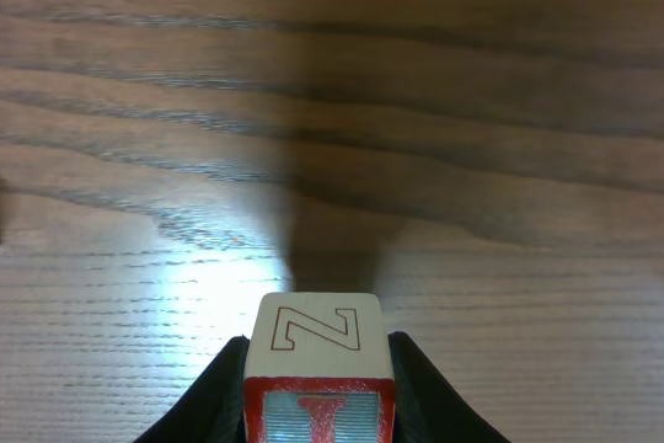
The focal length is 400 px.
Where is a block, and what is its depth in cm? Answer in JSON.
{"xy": [320, 385], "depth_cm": 7.2}
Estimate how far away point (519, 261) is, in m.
0.122
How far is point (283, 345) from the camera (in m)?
0.081
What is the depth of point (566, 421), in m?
0.139
